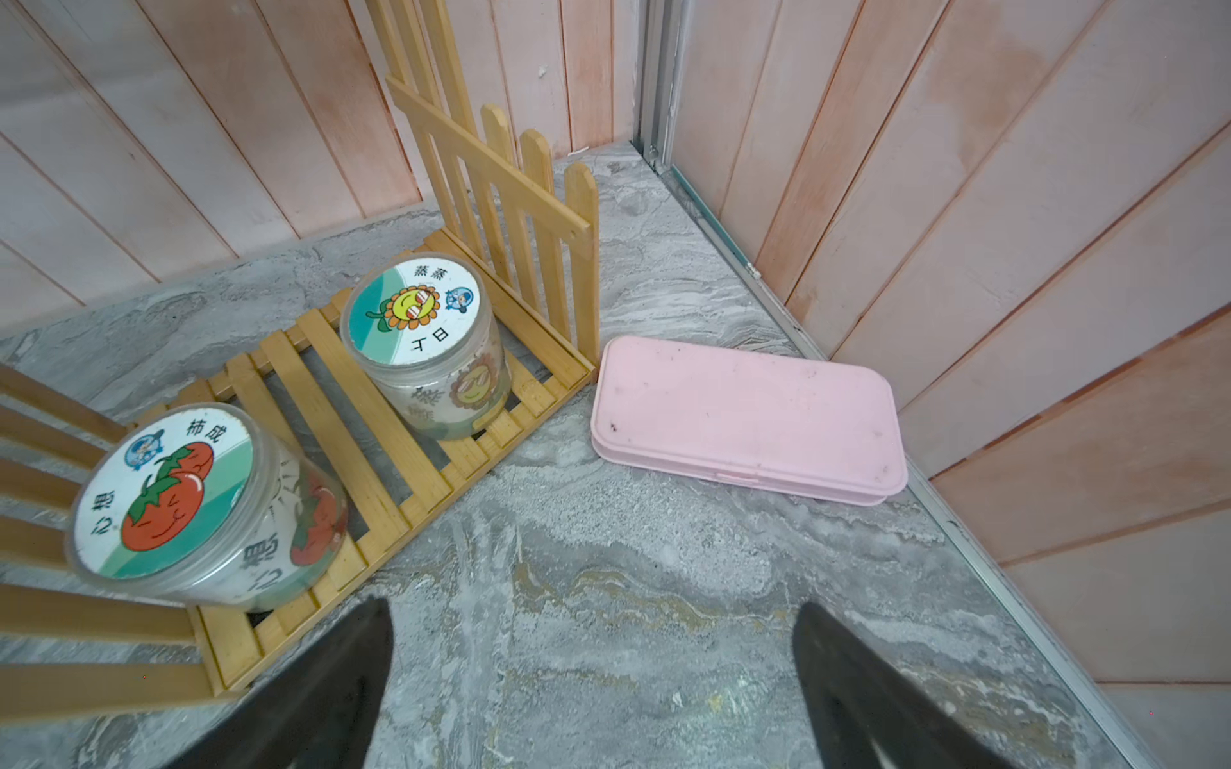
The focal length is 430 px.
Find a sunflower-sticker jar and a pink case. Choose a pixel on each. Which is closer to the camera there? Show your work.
Sunflower-sticker jar: pixel (420, 334), depth ≈ 23.9 cm
Pink case: pixel (754, 420), depth ≈ 29.2 cm
Comparison: 23.9 < 29.2
Answer: sunflower-sticker jar
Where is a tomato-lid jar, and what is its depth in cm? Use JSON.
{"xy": [211, 516], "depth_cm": 19.2}
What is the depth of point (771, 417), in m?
0.29
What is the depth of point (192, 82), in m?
0.34
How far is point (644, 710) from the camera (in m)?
0.24
